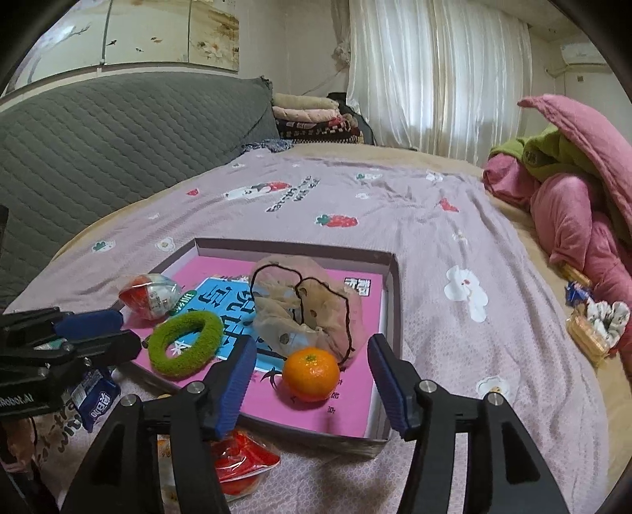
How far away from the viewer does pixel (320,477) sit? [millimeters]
approx. 118 mm

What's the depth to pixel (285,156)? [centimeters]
approx. 94.9 cm

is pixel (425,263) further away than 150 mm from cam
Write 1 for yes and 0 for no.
1

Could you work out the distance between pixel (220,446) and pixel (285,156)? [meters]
approx. 1.047 m

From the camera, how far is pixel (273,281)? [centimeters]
approx. 20.7 cm

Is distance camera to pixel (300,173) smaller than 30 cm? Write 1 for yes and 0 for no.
0

